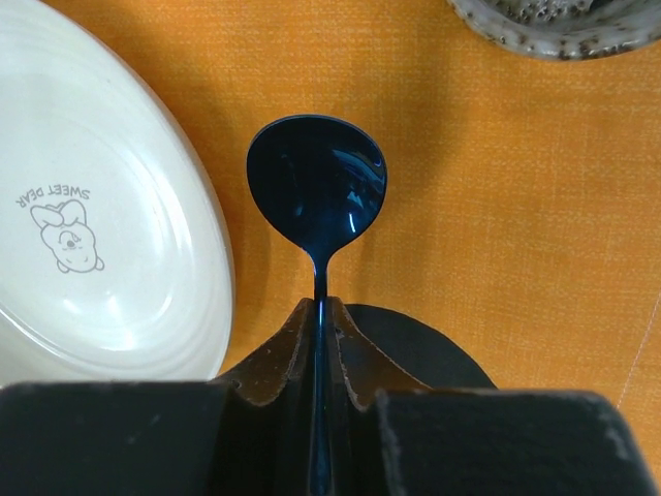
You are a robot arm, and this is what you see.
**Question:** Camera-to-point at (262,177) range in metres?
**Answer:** 0.123

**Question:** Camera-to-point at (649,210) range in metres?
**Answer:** 0.127

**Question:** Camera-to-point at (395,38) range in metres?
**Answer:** 0.127

